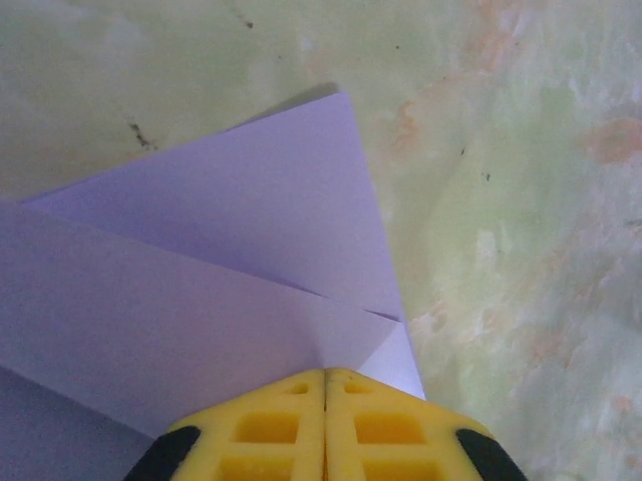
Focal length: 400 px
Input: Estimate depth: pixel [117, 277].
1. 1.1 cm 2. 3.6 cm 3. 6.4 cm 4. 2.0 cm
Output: 3.
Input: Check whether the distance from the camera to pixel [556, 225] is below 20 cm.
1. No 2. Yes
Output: 2.
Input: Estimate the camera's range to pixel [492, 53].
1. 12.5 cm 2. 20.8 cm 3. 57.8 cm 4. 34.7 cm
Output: 1.
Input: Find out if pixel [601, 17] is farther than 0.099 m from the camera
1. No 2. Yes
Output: 2.
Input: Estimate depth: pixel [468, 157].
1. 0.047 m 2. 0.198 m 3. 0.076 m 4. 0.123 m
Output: 4.
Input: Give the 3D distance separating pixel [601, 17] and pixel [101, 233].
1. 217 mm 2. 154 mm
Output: 1.
